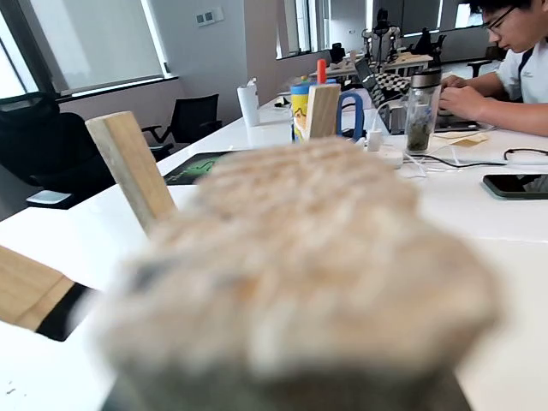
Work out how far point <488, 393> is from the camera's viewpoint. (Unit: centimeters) It's about 20.9 cm away.
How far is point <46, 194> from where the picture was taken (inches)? About 37.4 in.
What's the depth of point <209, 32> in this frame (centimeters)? I'd estimate 197.7 cm.
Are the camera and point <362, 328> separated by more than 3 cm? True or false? True.
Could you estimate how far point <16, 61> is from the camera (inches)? Its depth is about 51.5 in.
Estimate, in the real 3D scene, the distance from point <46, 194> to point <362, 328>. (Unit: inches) Approximately 49.5 in.
